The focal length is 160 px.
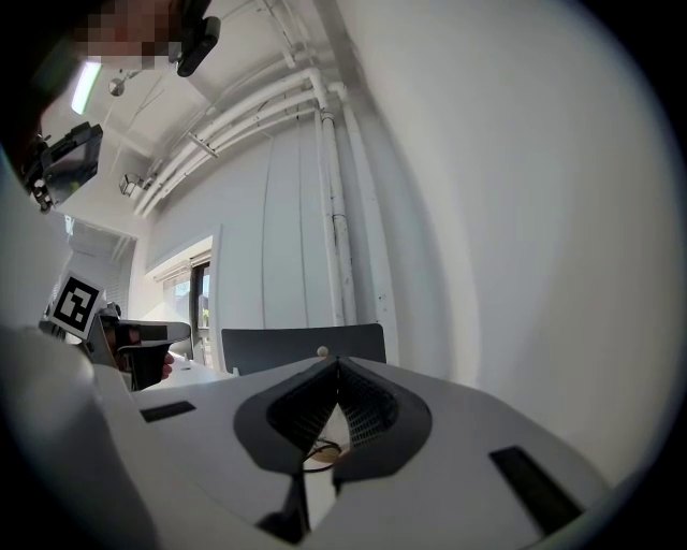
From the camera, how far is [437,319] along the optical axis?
0.714m

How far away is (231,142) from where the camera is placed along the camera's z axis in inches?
45.99

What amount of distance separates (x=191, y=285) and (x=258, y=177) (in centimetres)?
142.6

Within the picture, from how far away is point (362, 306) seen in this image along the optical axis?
2.648 feet

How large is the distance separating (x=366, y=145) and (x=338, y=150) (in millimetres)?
204

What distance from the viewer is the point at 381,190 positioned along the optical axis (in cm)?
88.2

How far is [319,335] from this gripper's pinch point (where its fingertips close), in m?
0.472

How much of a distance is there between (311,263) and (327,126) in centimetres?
111.3

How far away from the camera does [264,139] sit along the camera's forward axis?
125.8 cm

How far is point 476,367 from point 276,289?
103.3 centimetres

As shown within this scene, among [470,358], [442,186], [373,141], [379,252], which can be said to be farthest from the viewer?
[373,141]

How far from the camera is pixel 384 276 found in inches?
28.11

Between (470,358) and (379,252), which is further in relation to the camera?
(379,252)

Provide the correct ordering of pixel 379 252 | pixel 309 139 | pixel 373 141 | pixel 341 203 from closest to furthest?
pixel 379 252
pixel 341 203
pixel 373 141
pixel 309 139

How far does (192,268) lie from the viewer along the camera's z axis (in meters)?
1.490

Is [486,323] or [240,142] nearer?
[486,323]

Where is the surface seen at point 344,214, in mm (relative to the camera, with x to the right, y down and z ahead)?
(10, -346, 855)

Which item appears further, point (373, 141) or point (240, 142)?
point (240, 142)

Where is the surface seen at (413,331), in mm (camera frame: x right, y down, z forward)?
(351, 265, 733)

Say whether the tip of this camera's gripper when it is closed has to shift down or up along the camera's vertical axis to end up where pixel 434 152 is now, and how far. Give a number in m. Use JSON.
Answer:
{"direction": "up", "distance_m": 0.517}

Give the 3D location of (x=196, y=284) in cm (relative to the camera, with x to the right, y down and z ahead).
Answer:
(-172.7, 8.1, 154.7)

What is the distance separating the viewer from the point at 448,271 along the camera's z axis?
58.6 cm

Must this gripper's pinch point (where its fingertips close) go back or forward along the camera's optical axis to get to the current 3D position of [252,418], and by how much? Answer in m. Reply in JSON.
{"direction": "back", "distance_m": 0.063}

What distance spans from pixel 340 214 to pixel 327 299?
0.466 metres

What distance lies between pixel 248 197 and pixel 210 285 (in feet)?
2.548

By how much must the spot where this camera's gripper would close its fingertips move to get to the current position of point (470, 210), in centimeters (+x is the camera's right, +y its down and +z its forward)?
(37.1, -24.3, 26.2)

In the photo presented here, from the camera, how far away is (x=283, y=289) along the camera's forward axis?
938 millimetres
